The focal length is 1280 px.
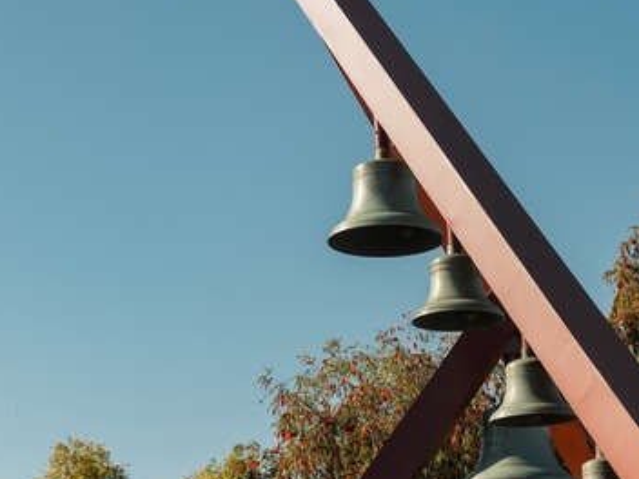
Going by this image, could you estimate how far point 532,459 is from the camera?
5871mm

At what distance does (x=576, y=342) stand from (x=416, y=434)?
5.91ft

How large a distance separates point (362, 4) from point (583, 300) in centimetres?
175

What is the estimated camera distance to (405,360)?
69.9 ft

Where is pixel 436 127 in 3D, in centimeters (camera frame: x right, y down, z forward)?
(45, -43, 487)

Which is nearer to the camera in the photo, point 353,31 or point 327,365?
point 353,31

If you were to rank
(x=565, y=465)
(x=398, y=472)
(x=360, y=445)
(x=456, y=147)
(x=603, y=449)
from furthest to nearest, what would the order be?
(x=360, y=445) > (x=565, y=465) > (x=398, y=472) > (x=456, y=147) > (x=603, y=449)

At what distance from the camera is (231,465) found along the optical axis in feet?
73.0

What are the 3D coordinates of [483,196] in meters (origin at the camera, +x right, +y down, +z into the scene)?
(0.60, -0.16, 4.65)

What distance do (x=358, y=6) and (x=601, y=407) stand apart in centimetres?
216

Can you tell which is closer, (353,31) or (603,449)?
(603,449)

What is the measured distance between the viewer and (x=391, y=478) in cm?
573

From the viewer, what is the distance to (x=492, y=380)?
68.9ft

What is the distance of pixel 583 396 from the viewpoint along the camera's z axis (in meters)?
4.11

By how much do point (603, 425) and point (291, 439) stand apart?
1732 cm

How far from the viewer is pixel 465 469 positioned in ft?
66.9

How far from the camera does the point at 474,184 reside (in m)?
4.67

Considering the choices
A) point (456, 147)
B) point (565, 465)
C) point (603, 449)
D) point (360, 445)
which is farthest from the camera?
point (360, 445)

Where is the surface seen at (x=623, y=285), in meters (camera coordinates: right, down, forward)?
(5.40, 0.82, 22.60)

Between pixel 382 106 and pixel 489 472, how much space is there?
1840 millimetres

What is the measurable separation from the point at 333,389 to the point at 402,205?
53.2 feet

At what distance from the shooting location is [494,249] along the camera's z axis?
4.52 m

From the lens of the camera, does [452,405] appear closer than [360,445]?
Yes
